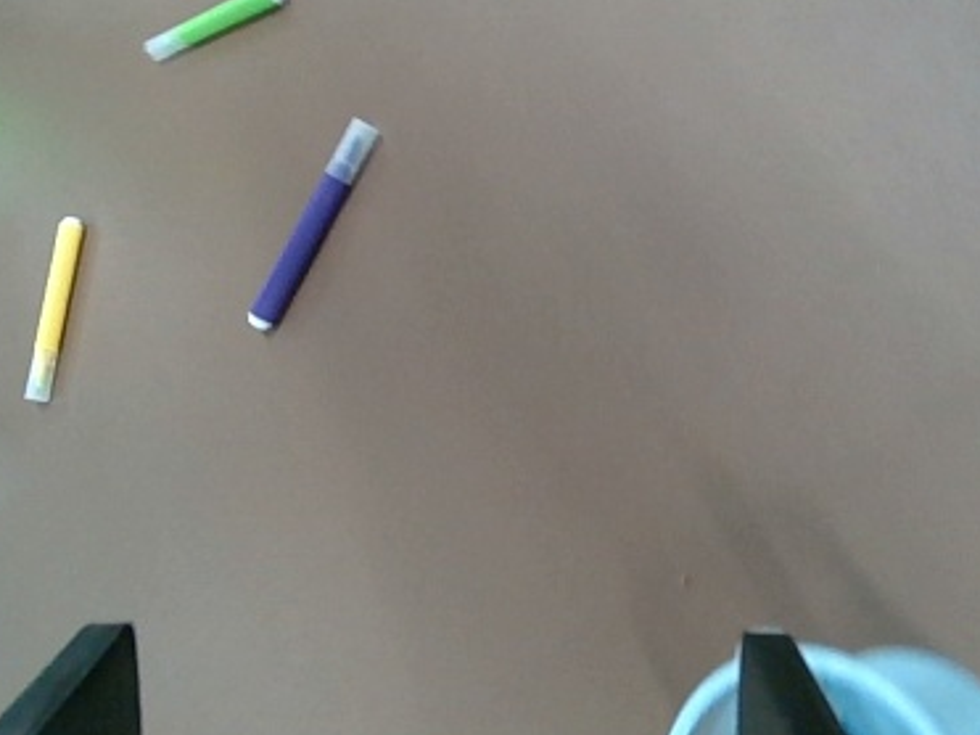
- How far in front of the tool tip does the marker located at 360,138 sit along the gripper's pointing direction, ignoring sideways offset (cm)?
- Around 42.5 centimetres forward.
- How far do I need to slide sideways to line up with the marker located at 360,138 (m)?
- Best guess: 0.072 metres left.
